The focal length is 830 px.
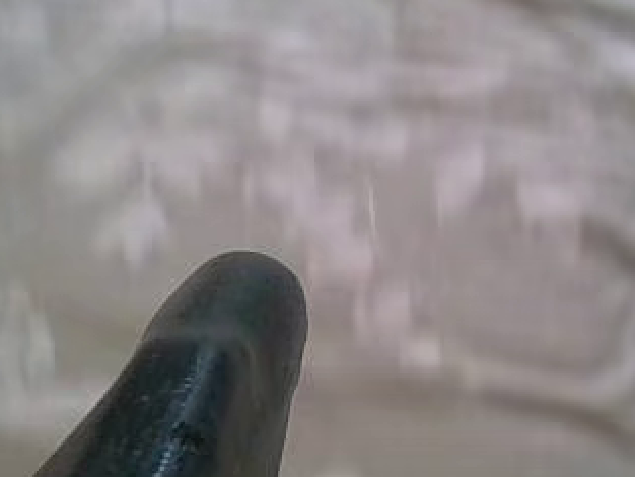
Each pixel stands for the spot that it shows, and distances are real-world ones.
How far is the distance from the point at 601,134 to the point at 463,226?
8.1 centimetres

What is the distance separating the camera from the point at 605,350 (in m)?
0.311

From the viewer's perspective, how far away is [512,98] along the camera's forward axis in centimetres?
37.1

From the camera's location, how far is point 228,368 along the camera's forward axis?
0.241 ft

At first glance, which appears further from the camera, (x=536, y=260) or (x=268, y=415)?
(x=536, y=260)

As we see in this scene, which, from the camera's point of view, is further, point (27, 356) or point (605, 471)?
point (27, 356)

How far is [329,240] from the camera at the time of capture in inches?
13.48

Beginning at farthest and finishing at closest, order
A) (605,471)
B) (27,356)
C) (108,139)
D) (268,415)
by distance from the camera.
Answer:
(108,139), (27,356), (605,471), (268,415)

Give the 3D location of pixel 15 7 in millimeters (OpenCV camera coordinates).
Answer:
(-140, -108, 410)

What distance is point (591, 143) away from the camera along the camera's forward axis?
1.172 feet

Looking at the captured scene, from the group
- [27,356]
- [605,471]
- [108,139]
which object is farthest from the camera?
[108,139]

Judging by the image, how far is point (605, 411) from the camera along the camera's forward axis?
300 mm

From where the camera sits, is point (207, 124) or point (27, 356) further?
point (207, 124)

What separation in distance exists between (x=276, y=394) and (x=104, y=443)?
0.029 metres

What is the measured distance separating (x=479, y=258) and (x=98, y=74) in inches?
7.57

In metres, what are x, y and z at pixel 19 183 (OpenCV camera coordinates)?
(-0.123, -0.023, 0.364)

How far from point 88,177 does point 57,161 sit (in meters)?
0.016

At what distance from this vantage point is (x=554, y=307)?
32.1 centimetres

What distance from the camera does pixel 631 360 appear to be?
0.309m

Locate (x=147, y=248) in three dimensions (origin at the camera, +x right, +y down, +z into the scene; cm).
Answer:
(-6.8, 0.4, 34.6)

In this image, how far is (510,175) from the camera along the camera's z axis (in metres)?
0.352

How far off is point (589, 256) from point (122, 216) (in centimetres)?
19.5

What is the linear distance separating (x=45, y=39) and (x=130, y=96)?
5.3 centimetres
